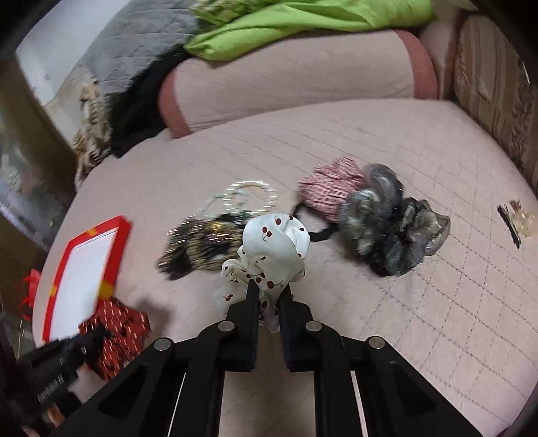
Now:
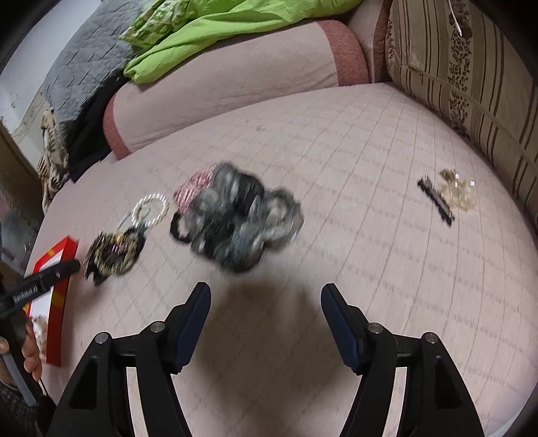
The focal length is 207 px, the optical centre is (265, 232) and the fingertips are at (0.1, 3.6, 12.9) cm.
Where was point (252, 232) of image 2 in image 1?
[422, 240]
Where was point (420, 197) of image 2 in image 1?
[500, 221]
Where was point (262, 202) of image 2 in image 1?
[416, 211]
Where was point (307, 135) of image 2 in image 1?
[412, 147]
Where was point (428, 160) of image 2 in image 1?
[501, 188]
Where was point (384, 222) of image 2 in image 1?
[482, 240]
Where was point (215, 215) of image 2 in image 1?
[381, 219]
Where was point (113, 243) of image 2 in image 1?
[208, 232]
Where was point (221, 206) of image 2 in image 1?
[386, 210]
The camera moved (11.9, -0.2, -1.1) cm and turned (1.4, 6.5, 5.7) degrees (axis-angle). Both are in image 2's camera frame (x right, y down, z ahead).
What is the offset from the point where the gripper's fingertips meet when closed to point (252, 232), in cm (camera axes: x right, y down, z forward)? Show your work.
In image 1: (422, 240)
Lens distortion: too large to triangulate
Depth ≈ 15.4 cm
Right of the camera = (x - centre x) · depth / focal length = (252 - 265) · 15.4 / 207 = -1.0 cm
Down from the camera = (y - centre y) · depth / focal length = (232 - 232) · 15.4 / 207 = 0.0 cm
Offset = (right, down, depth) - fingertips = (-1.0, 0.0, 15.4) - (0.1, 3.6, 12.9) = (-1.1, -3.6, 2.5) cm
Between the fingers? no
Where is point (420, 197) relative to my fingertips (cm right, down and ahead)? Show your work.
In image 1: (500, 221)
Lens distortion: too large to triangulate
Depth ≈ 17.6 cm
Right of the camera ≈ 16.7 cm
Down from the camera ≈ -3.7 cm
Offset = (right, down, depth) - fingertips = (16.7, -3.7, 17.6) - (0.1, 3.6, 12.9) = (16.6, -7.3, 4.7) cm
Between the fingers? no
